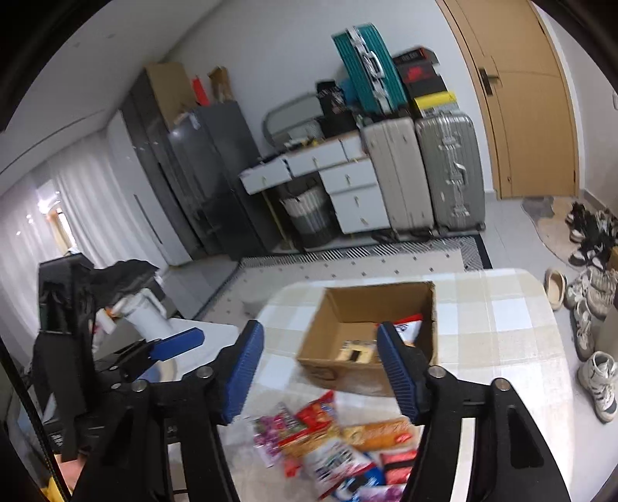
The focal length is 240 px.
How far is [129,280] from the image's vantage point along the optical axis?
4.446 feet

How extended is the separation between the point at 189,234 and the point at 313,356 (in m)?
2.72

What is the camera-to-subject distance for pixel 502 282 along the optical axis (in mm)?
397

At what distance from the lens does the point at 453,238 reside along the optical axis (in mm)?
1337

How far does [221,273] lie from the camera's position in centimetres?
231.0

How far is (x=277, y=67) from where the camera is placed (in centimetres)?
146.9

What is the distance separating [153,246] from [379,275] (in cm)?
328.1

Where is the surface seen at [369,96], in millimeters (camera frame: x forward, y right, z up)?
(1121, 293, 1017)

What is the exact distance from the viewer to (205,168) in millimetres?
1776

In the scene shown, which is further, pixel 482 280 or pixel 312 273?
pixel 312 273

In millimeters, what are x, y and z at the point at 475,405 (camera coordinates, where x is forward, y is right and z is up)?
(61, 57, -50)

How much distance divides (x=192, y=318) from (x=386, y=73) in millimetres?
2299

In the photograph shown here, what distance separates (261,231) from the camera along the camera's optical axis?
6.733 ft

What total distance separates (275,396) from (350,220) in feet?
4.66

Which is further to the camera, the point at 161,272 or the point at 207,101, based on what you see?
the point at 161,272

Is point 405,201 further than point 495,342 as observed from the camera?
Yes

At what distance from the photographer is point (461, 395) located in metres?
0.06

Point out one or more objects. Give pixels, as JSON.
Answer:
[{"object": "box", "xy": [371, 328]}]
